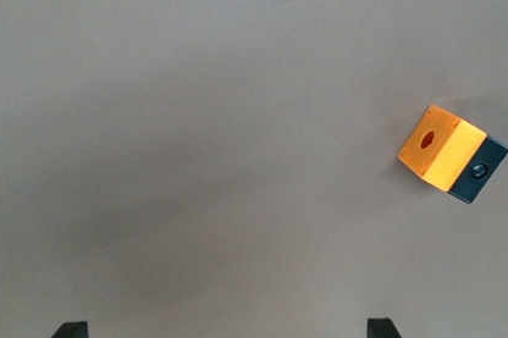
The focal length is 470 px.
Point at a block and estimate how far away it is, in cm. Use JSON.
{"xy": [447, 151], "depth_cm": 47.2}
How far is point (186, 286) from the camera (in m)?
0.582
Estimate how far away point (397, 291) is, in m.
0.607
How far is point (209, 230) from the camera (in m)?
0.560
